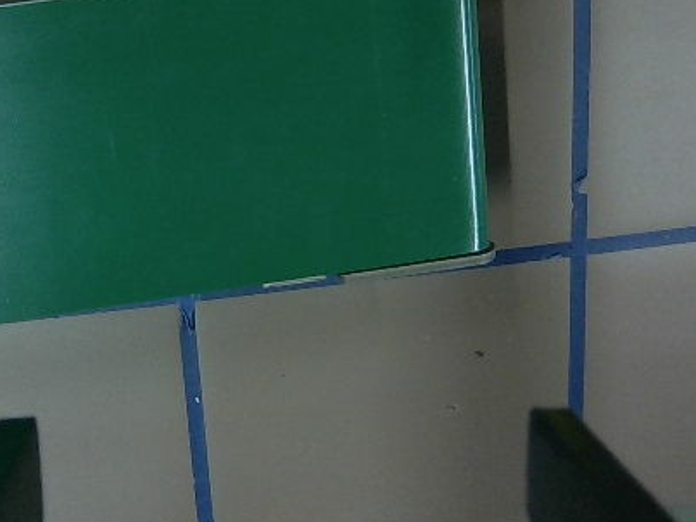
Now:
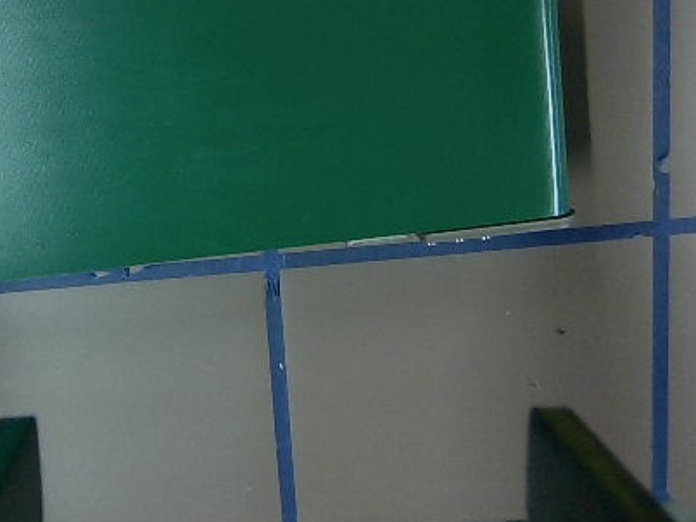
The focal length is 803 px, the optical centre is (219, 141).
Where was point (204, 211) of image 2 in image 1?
[110, 258]
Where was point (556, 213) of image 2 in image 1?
[476, 249]
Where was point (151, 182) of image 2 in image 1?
[51, 228]
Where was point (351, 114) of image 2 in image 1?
[265, 153]
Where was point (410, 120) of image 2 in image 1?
[327, 157]
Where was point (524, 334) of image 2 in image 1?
[443, 358]
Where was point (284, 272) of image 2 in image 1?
[198, 304]
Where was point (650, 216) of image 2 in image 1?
[568, 237]
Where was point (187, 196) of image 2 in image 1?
[91, 242]
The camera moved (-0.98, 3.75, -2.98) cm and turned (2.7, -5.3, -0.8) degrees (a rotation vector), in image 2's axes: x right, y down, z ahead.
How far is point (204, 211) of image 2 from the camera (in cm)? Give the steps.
Same point in image 1: (110, 258)
Lens distortion: small
Without the rotation = (110, 258) rotated by (-2.7, 5.3, 0.8) degrees = (182, 295)
Disparity in y = 295 - 211 = 84 px
Pixels from centre = 295 - 141 = 154 px
Depth = (focal length × move down - pixels from centre × move ahead) / disparity = (803 × 3.75 - 154 × (-2.98)) / 84 = (3011.25 - (-458.92)) / 84 = 3470.17 / 84 = 41.3 cm
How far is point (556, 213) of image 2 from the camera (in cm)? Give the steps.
Same point in image 1: (476, 249)
Lens distortion: small
Without the rotation = (476, 249) rotated by (-2.7, 5.3, 0.8) degrees = (561, 297)
Disparity in y = 297 - 213 = 84 px
Pixels from centre = 297 - 141 = 156 px
Depth = (focal length × move down - pixels from centre × move ahead) / disparity = (803 × 3.75 - 156 × (-2.98)) / 84 = (3011.25 - (-464.88)) / 84 = 3476.13 / 84 = 41.4 cm
